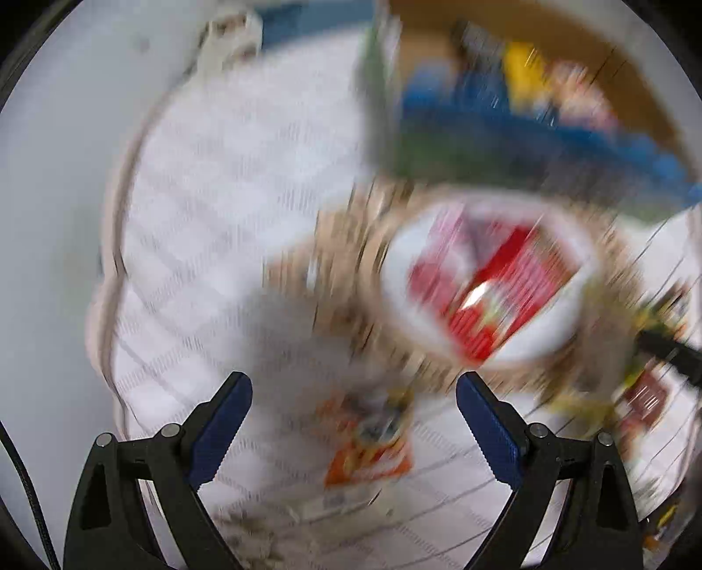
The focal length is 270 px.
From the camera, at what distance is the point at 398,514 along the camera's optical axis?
7.60 inches

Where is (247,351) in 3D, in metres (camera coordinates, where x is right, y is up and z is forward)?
(-0.085, -0.046, 0.206)

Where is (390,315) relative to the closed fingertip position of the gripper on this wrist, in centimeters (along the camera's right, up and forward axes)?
(2.9, 2.0, 6.8)

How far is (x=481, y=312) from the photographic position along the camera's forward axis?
0.618ft

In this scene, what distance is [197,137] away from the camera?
0.665 ft

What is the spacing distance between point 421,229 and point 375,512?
262mm

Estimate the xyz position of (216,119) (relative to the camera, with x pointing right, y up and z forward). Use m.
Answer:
(-0.136, 0.178, 0.202)

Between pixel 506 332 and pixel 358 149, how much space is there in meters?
0.187

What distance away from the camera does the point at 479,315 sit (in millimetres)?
189

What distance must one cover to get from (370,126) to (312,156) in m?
0.056

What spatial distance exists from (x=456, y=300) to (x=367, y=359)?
8.2 cm

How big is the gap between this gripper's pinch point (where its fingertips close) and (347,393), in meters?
0.087

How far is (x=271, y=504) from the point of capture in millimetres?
202

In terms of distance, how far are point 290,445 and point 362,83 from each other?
33.9 cm

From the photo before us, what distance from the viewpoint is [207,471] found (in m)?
0.060

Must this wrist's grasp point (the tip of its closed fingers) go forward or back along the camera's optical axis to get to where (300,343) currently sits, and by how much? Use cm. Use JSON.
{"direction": "forward", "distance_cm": 7.4}

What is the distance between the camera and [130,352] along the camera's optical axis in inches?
8.08

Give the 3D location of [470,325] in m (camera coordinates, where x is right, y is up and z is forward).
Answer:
(0.090, -0.023, 0.190)

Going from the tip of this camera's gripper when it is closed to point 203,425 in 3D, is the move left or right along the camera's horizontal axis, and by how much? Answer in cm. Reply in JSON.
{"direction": "left", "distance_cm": 4.7}

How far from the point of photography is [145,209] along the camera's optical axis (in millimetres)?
203

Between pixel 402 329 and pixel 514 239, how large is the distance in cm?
11.7

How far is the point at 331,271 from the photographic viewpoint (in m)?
0.201
